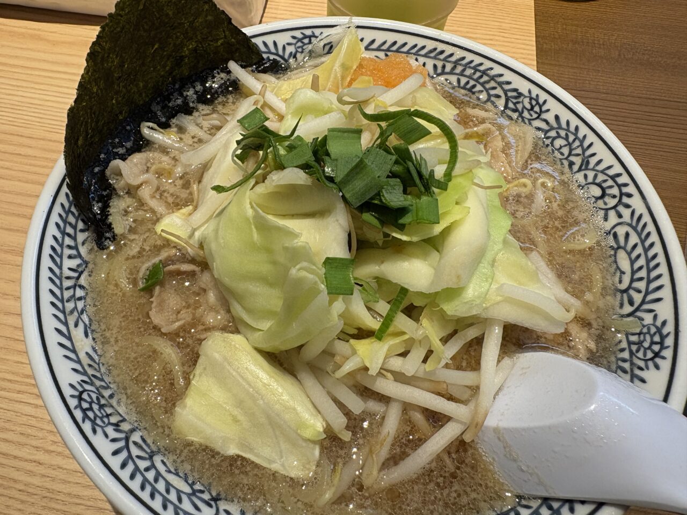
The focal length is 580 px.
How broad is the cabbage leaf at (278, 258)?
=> roughly 4.5 centimeters
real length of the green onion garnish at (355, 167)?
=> roughly 6.7 centimeters
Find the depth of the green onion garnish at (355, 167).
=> roughly 17.7 centimeters
